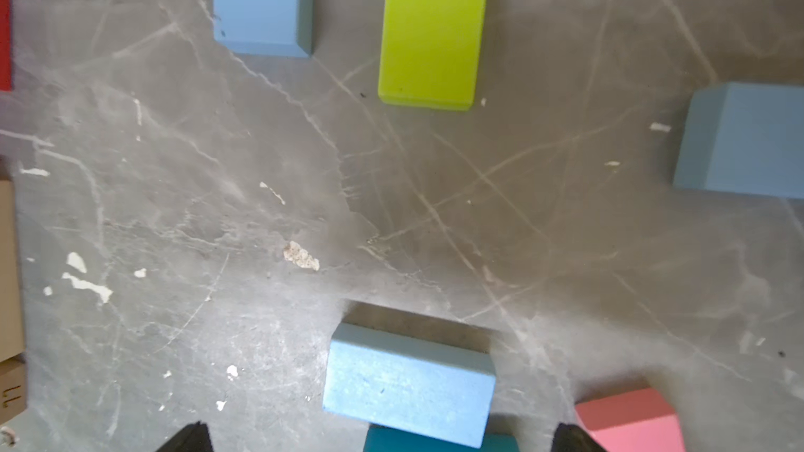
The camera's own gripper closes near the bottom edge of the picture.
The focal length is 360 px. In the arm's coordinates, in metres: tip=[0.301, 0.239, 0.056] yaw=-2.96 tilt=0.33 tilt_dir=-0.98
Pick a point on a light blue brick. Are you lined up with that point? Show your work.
Light blue brick: pixel (403, 382)
Spot straight below the gripper: (388, 372)
Error right in the image ≈ 0.005 m
Error up in the image ≈ -0.004 m
Image right, in the arm's axes = (cos(yaw), sin(yaw)) = (cos(-2.96), sin(-2.96)) = (-0.984, -0.181)
Image up, in the arm's axes = (-sin(yaw), cos(yaw)) = (0.181, -0.984)
Move = error right * image right + error up * image up = 0.005 * (-0.984, -0.181) + (-0.004) * (0.181, -0.984) = (-0.006, 0.003) m
New position = tip + move = (0.301, 0.239) + (-0.006, 0.003) = (0.295, 0.242) m
Length of the move = sqrt((-0.006)^2 + 0.003^2) = 0.007 m
Lined up (within 0.02 m)? 0.007 < 0.02, so yes
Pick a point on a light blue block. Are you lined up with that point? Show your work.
Light blue block: pixel (773, 140)
Spot straight below the gripper: (388, 372)
Error right in the image ≈ 0.111 m
Error up in the image ≈ 0.075 m
Image right, in the arm's axes = (cos(yaw), sin(yaw)) = (cos(-2.96), sin(-2.96)) = (-0.984, -0.181)
Image up, in the arm's axes = (-sin(yaw), cos(yaw)) = (0.181, -0.984)
Move = error right * image right + error up * image up = 0.111 * (-0.984, -0.181) + 0.075 * (0.181, -0.984) = (-0.096, -0.094) m
New position = tip + move = (0.301, 0.239) + (-0.096, -0.094) = (0.205, 0.145) m
Length of the move = sqrt((-0.096)^2 + (-0.094)^2) = 0.134 m
Lined up (within 0.02 m)? 0.134 >= 0.02, so no
